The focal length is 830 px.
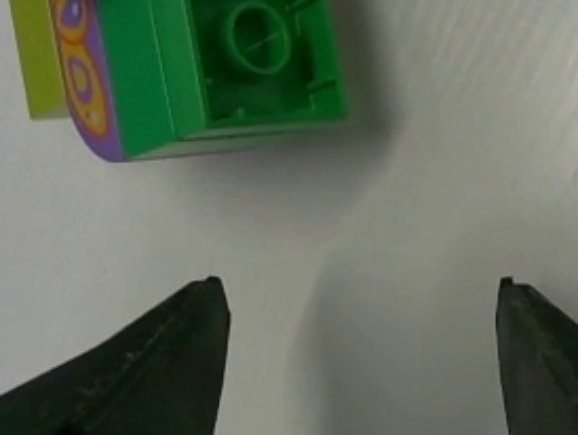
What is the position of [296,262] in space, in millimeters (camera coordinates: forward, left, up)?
(189, -2, -10)

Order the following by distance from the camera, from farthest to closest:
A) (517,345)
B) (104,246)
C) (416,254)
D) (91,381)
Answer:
1. (104,246)
2. (416,254)
3. (517,345)
4. (91,381)

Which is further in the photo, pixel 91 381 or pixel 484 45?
pixel 484 45

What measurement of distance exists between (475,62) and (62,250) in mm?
120

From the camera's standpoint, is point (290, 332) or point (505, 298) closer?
point (505, 298)

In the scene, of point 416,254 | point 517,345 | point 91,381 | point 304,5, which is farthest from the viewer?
point 416,254

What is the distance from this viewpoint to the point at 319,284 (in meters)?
0.186

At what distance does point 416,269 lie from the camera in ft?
0.571

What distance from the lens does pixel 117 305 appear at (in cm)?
21.6

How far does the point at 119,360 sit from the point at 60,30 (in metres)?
0.084

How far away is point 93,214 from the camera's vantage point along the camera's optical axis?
218 millimetres

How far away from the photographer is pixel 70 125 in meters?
0.219

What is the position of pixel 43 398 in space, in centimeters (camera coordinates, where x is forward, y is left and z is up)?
(9.7, 2.7, -2.0)

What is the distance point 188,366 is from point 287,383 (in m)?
0.067

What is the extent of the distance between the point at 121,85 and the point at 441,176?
66 millimetres

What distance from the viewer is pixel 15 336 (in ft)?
0.768

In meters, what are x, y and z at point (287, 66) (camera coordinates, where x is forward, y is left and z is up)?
(0.152, 0.000, 0.028)

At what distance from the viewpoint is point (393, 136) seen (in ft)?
0.573

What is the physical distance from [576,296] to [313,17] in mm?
74

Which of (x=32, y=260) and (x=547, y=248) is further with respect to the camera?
(x=32, y=260)

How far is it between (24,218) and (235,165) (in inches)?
2.68

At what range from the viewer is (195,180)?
20.1 centimetres

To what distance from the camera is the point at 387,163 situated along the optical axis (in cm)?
17.6
